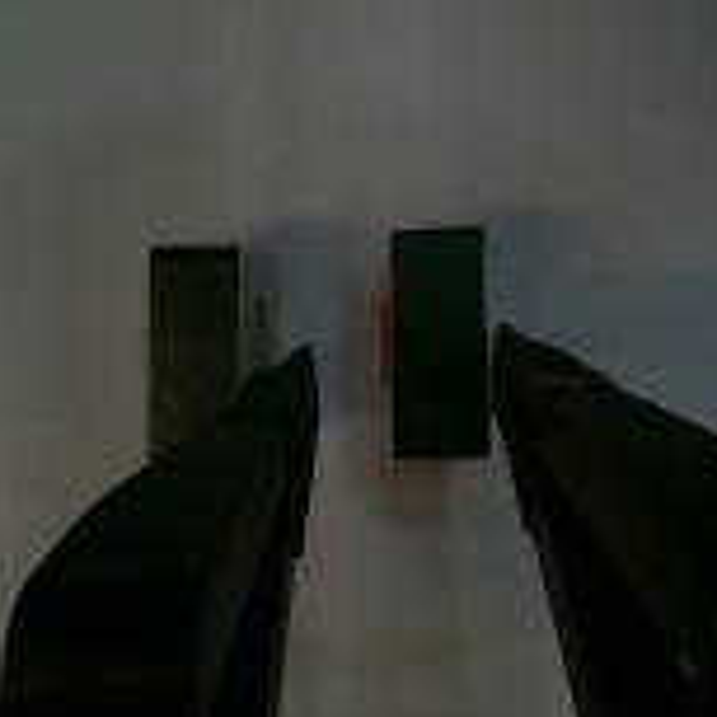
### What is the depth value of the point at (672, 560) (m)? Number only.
0.078

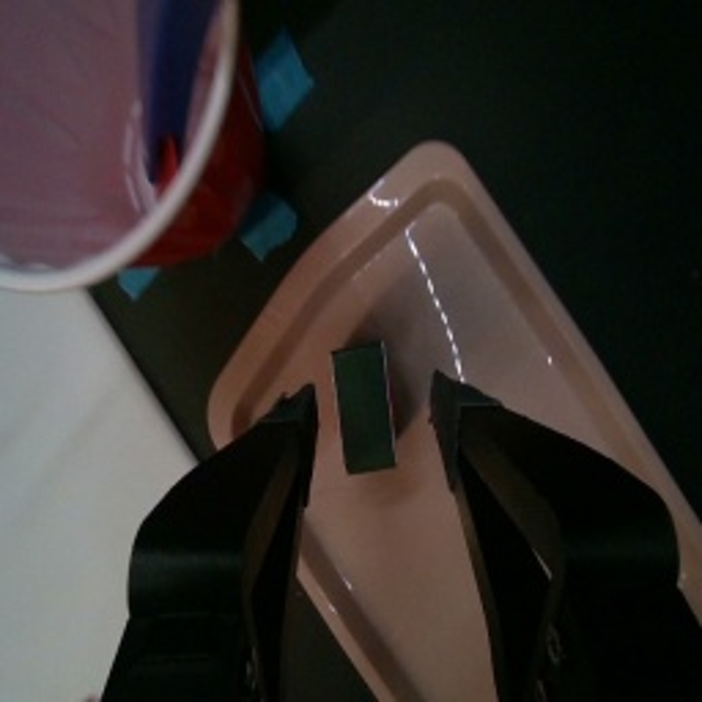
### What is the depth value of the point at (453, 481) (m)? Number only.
0.125

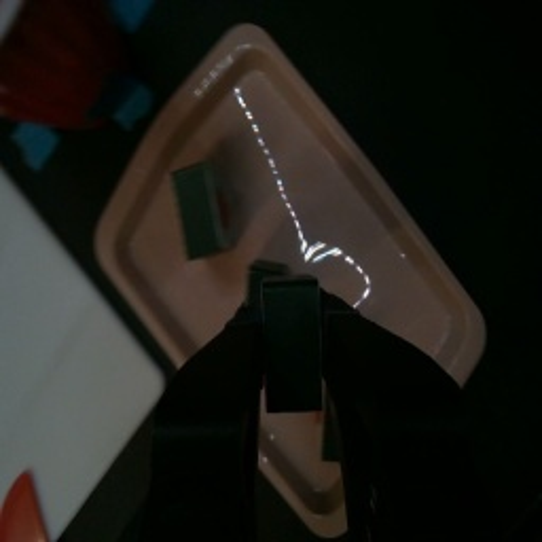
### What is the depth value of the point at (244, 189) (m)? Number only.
0.212

